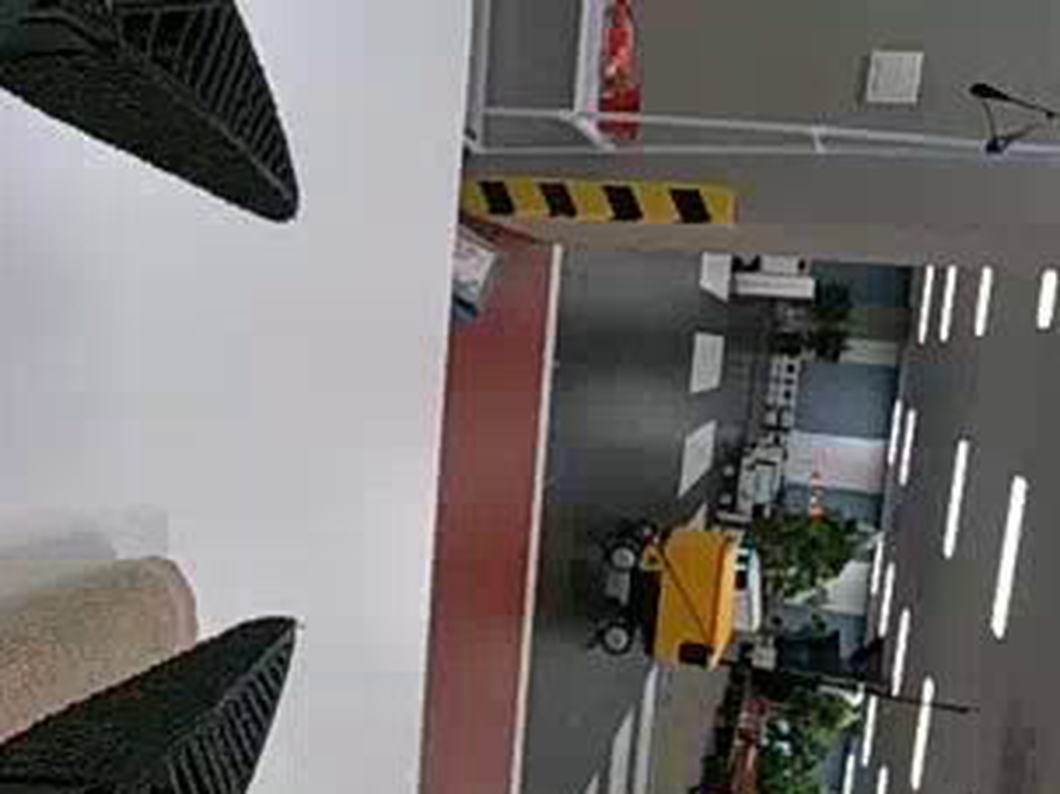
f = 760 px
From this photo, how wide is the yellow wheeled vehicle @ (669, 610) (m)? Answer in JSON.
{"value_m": 0.69}
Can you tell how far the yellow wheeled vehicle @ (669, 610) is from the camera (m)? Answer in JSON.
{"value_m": 4.33}
